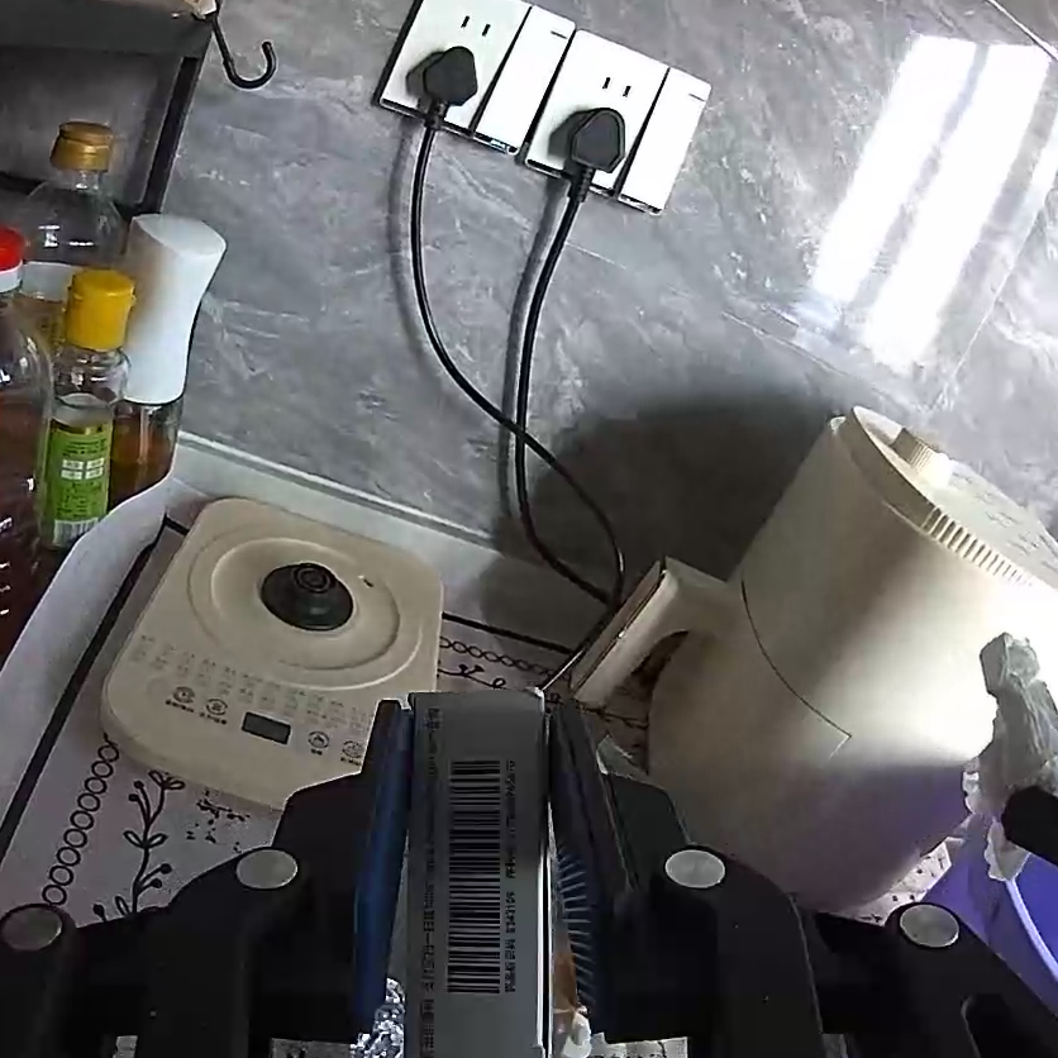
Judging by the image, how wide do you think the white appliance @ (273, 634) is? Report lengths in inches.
5.7

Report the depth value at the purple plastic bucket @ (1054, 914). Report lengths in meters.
0.335

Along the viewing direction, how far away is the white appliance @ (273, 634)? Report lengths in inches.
16.8

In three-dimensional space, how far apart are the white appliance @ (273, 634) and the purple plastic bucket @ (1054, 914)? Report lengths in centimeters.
51.1

